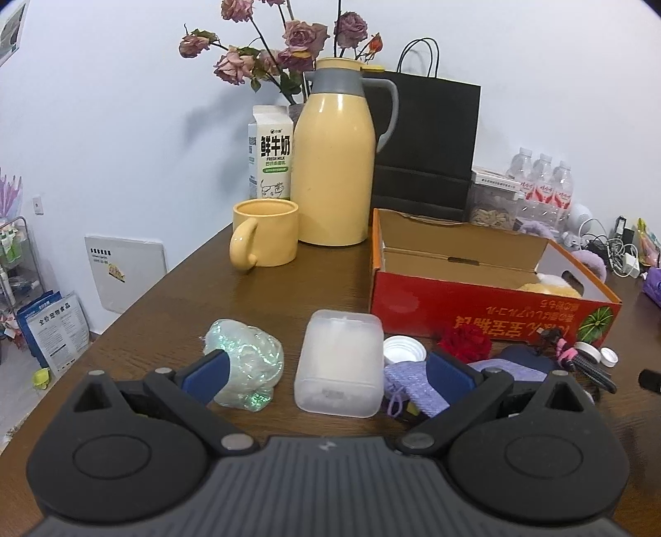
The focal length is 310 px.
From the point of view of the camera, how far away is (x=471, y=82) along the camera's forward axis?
0.556 metres

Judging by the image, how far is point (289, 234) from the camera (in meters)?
0.428

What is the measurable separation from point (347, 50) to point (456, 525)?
0.616 metres

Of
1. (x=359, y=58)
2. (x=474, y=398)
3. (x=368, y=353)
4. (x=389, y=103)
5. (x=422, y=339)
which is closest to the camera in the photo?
(x=474, y=398)

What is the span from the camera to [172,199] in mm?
806

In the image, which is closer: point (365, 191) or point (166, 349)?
point (166, 349)

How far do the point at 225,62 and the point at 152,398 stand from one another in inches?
21.12

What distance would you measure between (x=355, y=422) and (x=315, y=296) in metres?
0.185

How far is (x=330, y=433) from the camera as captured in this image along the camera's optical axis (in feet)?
0.663

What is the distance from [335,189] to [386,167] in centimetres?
18.0

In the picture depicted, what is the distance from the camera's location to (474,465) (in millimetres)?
48

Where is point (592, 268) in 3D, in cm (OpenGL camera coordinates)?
(51.5, 1.4, -43.8)

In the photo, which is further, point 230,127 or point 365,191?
point 230,127

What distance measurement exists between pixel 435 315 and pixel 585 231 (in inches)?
26.00

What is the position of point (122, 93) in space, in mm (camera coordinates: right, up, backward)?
(-640, 567, -670)

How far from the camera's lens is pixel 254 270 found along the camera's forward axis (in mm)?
420

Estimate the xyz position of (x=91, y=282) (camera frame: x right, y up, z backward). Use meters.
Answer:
(-1.006, -0.028, -1.022)

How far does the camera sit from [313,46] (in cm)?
42.1

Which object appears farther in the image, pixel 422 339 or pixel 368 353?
pixel 422 339

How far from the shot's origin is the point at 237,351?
0.657 ft

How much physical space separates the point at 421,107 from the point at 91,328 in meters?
1.582

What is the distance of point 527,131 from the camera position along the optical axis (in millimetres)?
577

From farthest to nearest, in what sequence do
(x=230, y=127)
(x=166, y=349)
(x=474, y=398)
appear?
(x=230, y=127)
(x=166, y=349)
(x=474, y=398)
